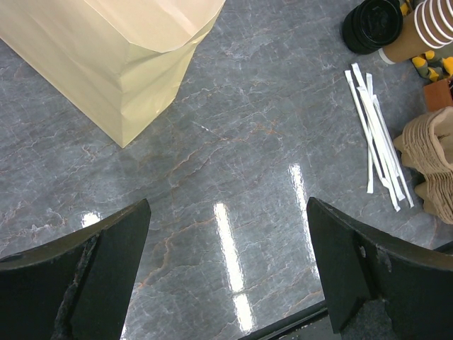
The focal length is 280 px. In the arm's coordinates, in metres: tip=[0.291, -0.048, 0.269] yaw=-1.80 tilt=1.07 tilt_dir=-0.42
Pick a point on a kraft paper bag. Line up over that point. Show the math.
Kraft paper bag: at (105, 57)
Where the gripper would land: (169, 211)
Error right in the picture ~ -0.066 m
Error up in the picture ~ 0.079 m
Picture right, in the arm's axes = (cos(yaw), sin(yaw)) = (cos(-1.80), sin(-1.80)) = (-0.227, -0.974)
Picture up, in the arm's axes = (-sin(yaw), cos(yaw)) = (0.974, -0.227)
Move = error right * picture right + error up * picture up = -0.066 * (-0.227, -0.974) + 0.079 * (0.974, -0.227) = (0.092, 0.046) m
Target = tip + move = (0.291, -0.048) + (0.092, 0.046) = (0.383, -0.002) m
Distance to move = sqrt(0.092**2 + 0.046**2) = 0.103 m
Already lined up (within 0.02 m)? 0.103 >= 0.02, so no
